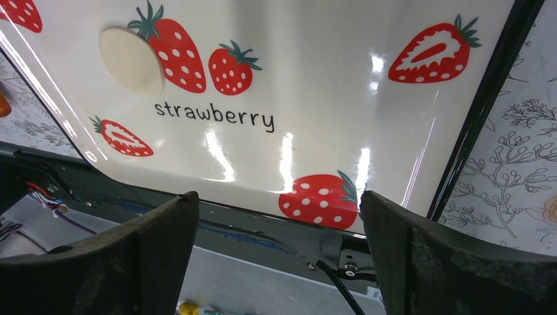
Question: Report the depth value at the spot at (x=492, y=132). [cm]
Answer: 16.5 cm

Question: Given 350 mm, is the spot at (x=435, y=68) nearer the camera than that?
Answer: yes

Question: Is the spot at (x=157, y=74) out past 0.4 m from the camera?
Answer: no

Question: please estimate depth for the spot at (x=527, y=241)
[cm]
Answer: 21.4 cm

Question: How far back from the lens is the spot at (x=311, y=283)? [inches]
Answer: 15.0 in

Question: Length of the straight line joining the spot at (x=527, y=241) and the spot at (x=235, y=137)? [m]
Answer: 0.240 m

